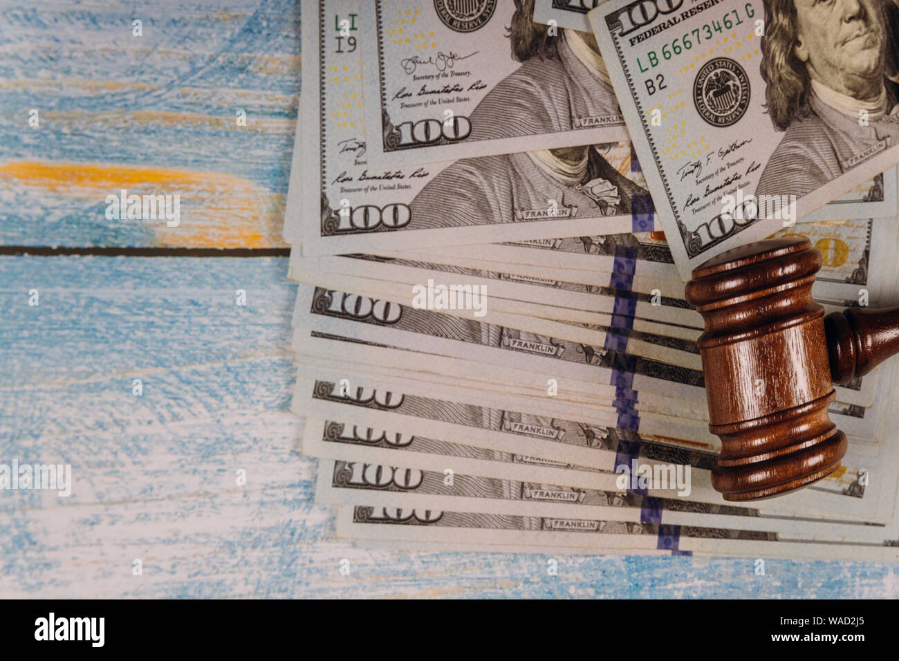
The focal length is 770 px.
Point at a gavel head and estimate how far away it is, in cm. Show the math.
Pixel: (765, 368)
Endpoints: (754, 243), (778, 493)
Span in the image = √((778 − 754)² + (493 − 243)²) = 251 px
Actual span ≈ 5.5 cm
Distance from the camera = focal length × actual span ÷ span in the image = 770 × 5.5 ÷ 251 = 16.9 cm
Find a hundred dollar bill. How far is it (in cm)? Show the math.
Pixel: (558, 448)
Endpoints: (293, 403), (891, 497)
Span in the image = √((891 − 293)² + (497 − 403)²) = 605 px
Actual span ≈ 15.8 cm
Distance from the camera = focal length × actual span ÷ span in the image = 770 × 15.8 ÷ 605 = 20.1 cm
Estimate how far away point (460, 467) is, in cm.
20.2
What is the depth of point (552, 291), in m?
0.199
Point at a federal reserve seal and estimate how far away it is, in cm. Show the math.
Pixel: (721, 92)
Endpoints: (721, 57), (721, 126)
Span in the image = 126 − 57 = 69 px
Actual span ≈ 1.7 cm
Distance from the camera = focal length × actual span ÷ span in the image = 770 × 1.7 ÷ 69 = 19.0 cm
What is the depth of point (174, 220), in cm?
20.1
